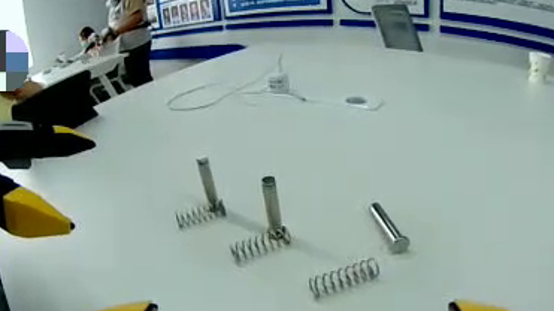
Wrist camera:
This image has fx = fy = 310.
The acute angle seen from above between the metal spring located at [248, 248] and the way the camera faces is 67 deg.
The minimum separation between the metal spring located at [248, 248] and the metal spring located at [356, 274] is 48 mm.
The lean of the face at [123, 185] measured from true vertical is 90 deg.
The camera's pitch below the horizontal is 28 deg.
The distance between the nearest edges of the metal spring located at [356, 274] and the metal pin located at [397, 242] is 15 mm.
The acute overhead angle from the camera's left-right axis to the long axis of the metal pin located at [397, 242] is 76 deg.
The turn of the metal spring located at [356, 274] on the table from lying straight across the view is 14 deg.
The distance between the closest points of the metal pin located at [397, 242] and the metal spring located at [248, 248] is 75 mm.
